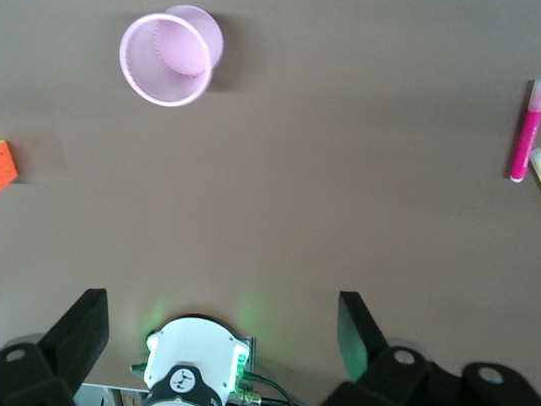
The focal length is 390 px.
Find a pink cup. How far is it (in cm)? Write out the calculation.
Location: (170, 49)
Edges: (124, 72), (222, 42)
Size in pixels = √((222 − 124)² + (72 − 42)²) = 102 px
Actual size ≈ 11.3 cm
Depth = focal length × actual size / size in pixels = 390 × 11.3 / 102 = 43.2 cm
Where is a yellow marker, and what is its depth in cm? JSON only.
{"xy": [538, 159], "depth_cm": 48.8}
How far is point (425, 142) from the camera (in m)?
0.495
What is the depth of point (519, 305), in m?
0.606
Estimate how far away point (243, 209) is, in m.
0.571
